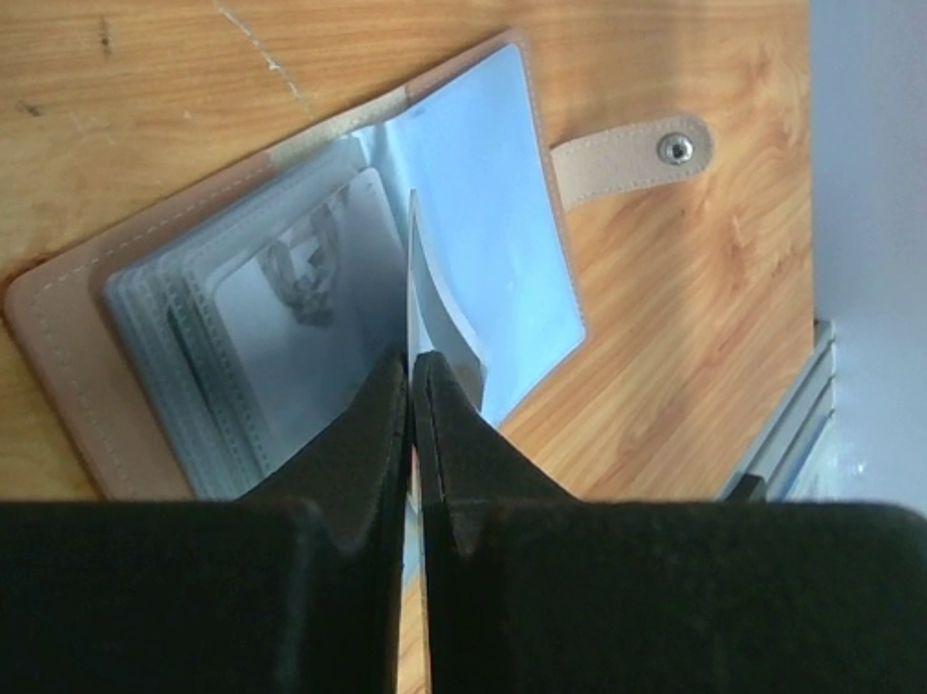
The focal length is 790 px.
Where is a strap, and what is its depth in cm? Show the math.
Location: (647, 154)
Opposite edges: (625, 126), (641, 187)
Size in pixels = √((641 - 625)² + (187 - 126)²) = 63 px
True size ≈ 2.1 cm
Depth = focal length · true size / size in pixels = 790 · 2.1 / 63 = 26.3 cm
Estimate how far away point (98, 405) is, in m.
0.133
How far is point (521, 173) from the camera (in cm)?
22.3
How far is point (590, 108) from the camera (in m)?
0.272
